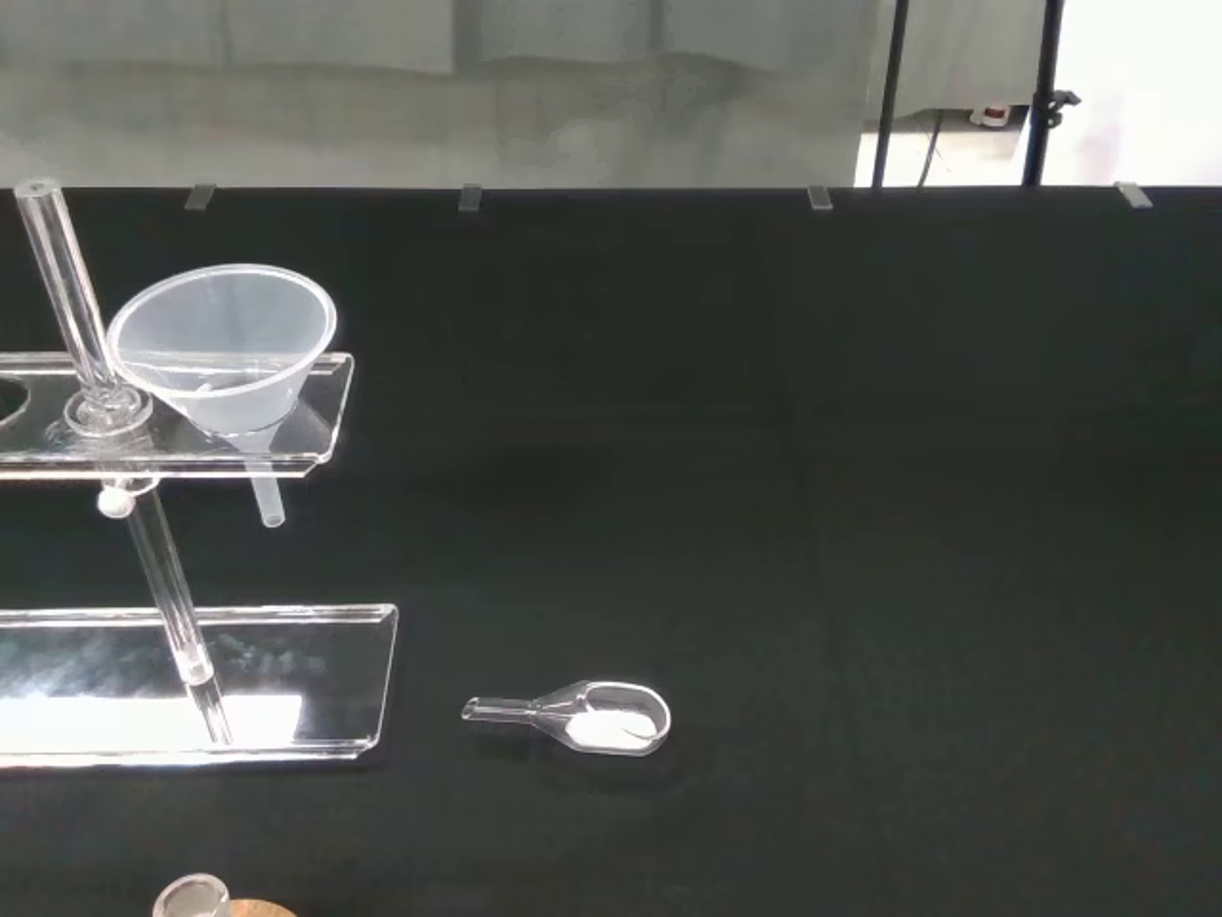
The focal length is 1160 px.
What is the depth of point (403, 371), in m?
0.84
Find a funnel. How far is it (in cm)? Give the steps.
Pixel: (222, 342)
Edges: (194, 423), (325, 295)
Size in pixels = √((325 - 194)² + (423 - 295)²) = 183 px
True size ≈ 7.6 cm
Depth = focal length · true size / size in pixels = 1160 · 7.6 / 183 = 48.2 cm
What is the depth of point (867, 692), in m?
0.63
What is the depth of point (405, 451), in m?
0.77
